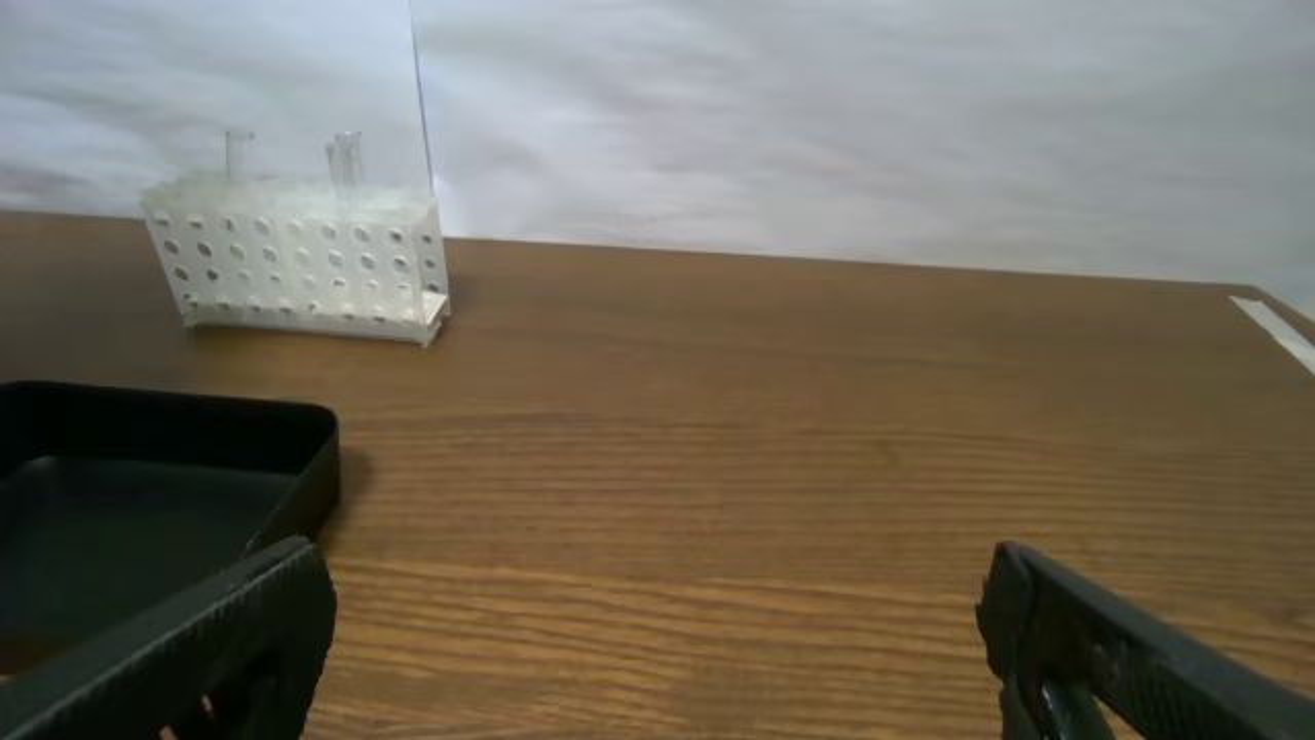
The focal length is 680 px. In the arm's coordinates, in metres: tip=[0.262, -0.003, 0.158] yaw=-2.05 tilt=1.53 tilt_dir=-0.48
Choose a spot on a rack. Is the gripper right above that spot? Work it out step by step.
Rack: pixel (301, 262)
Going straight down, the gripper lands: below the image
Offset right in the image ≈ -0.233 m
Offset up in the image ≈ 0.344 m
Image right, in the arm's axes = (cos(yaw), sin(yaw)) = (cos(-2.05), sin(-2.05)) = (-0.461, -0.887)
Image up, in the arm's axes = (-sin(yaw), cos(yaw)) = (0.887, -0.461)
Move = offset right × image right + offset up × image up = -0.233 × (-0.461, -0.887) + 0.344 × (0.887, -0.461) = (0.413, 0.048) m
Target = tip + move = (0.262, -0.003) + (0.413, 0.048) = (0.675, 0.045) m
Distance to move = √(0.413² + 0.048²) = 0.416 m
Lined up (within 0.02 m)? 0.416 ≥ 0.02, so no
